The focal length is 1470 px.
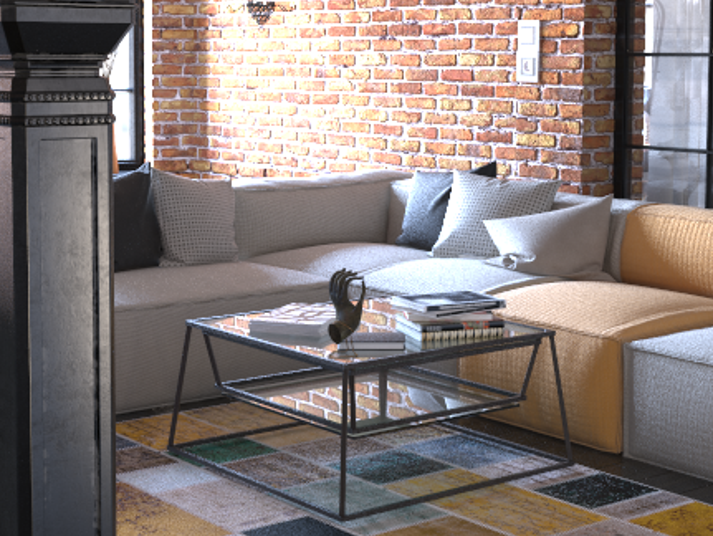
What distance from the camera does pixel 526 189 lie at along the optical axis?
18.4 feet

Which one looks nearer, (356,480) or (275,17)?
(356,480)

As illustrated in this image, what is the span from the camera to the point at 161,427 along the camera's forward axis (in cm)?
468

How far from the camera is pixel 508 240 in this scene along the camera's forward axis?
5.35 metres

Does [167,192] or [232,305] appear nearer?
[232,305]

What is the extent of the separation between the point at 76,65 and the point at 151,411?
3043 millimetres

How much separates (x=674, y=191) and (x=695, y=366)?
1799 mm

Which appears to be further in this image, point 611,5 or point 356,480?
point 611,5

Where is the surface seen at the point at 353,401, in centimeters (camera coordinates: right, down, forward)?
(-1, 34, 380)

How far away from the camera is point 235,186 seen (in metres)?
5.97

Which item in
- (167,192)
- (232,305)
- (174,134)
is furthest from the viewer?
(174,134)

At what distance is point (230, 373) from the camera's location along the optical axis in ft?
16.7

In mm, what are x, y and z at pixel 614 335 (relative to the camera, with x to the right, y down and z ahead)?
(768, 198, 4394)

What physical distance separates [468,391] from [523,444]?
304 millimetres

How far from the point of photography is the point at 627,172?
6.01 meters

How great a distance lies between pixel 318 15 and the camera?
7.22 m

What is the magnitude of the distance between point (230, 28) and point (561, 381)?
3.95 m

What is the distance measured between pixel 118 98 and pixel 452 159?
130 feet

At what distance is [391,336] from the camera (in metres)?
3.96

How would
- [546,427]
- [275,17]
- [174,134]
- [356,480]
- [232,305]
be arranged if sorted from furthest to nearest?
[174,134]
[275,17]
[232,305]
[546,427]
[356,480]

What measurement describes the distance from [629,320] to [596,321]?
0.33 feet

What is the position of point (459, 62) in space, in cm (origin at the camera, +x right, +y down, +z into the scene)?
(45, -91, 645)

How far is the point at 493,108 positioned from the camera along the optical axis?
248 inches
